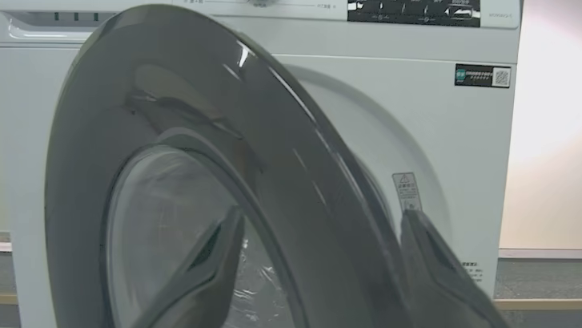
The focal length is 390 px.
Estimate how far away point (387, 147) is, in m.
0.47
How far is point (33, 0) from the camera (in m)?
0.39
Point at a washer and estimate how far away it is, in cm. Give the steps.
Location: (291, 38)
Endpoints: (7, 191), (501, 210)
Size in pixels = √((501 - 7)² + (210 - 191)²) = 494 px
True size ≈ 56.9 cm
Distance from the camera = focal length · true size / size in pixels = 390 · 56.9 / 494 = 44.9 cm
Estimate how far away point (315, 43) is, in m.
0.42
